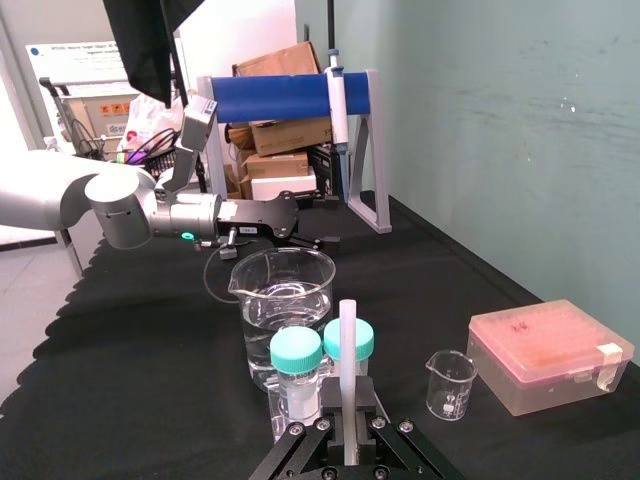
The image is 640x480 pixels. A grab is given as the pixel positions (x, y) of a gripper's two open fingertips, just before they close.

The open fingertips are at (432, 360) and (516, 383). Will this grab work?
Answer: No

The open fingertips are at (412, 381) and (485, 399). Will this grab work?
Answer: Yes

